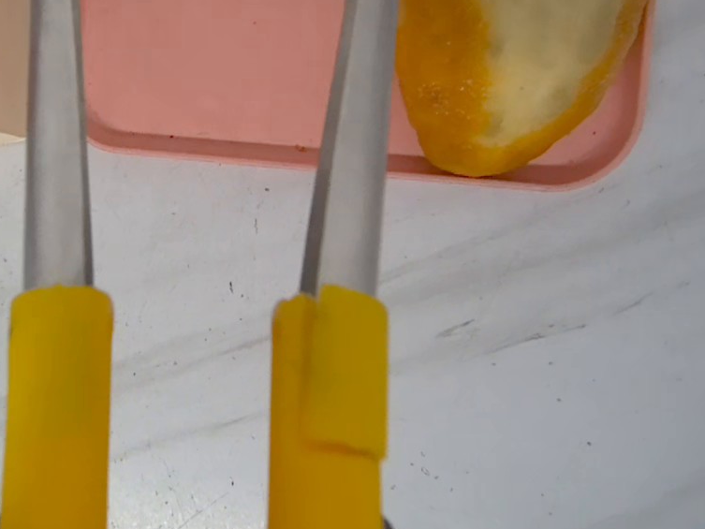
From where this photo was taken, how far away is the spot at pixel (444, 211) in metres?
Roughly 0.314 meters.
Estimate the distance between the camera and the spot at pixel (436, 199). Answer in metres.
Roughly 0.314 meters.
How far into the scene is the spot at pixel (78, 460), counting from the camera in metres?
Roughly 0.067 meters.
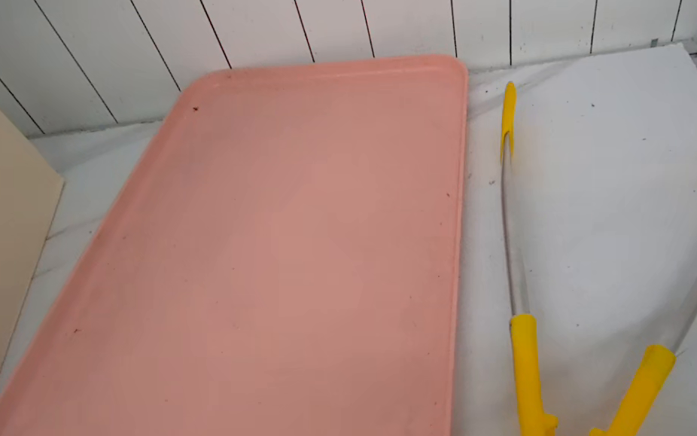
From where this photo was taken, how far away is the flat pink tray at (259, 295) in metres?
Roughly 0.346 meters.
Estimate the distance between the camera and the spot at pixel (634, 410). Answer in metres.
Roughly 0.205 meters.
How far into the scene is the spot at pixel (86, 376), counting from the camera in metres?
Roughly 0.341 meters.
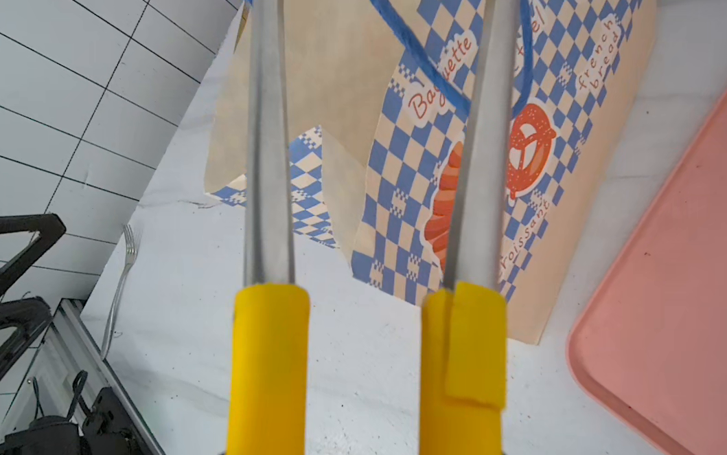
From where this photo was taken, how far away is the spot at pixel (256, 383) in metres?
Roughly 0.070 meters.
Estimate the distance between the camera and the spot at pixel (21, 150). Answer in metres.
Roughly 0.657 meters.
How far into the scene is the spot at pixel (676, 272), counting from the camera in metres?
Roughly 0.360 meters.
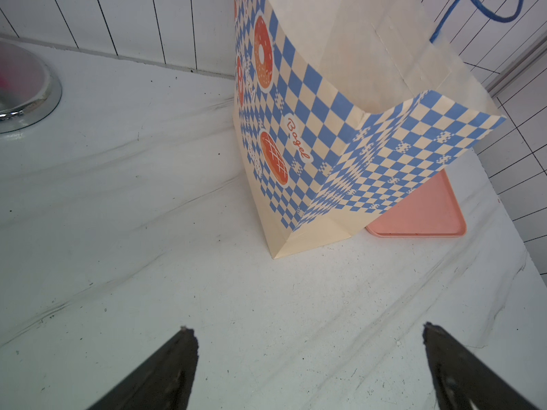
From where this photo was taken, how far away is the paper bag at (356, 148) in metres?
Roughly 0.141 meters.
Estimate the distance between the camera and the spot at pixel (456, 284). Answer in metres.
Roughly 0.416 meters.
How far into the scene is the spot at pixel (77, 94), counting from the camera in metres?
Roughly 0.396 meters.
